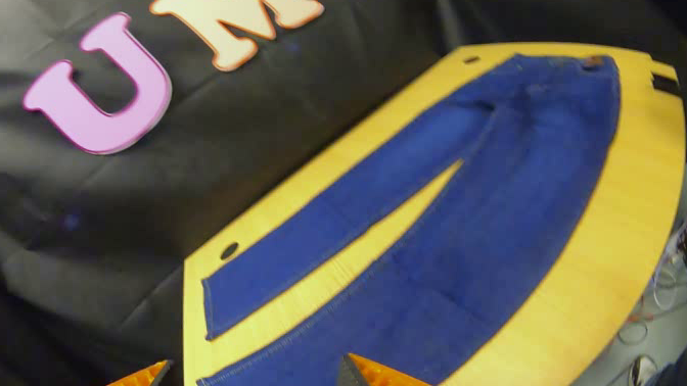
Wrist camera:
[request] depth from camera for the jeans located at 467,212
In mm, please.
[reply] roughly 402 millimetres
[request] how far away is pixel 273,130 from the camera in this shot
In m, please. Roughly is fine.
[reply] roughly 0.74 metres
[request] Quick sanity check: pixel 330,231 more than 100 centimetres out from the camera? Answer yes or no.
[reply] no
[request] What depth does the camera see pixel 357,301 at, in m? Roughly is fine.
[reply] roughly 0.37 metres
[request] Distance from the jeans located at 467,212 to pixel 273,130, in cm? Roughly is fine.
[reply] roughly 50 centimetres
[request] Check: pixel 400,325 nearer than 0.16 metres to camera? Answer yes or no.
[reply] no
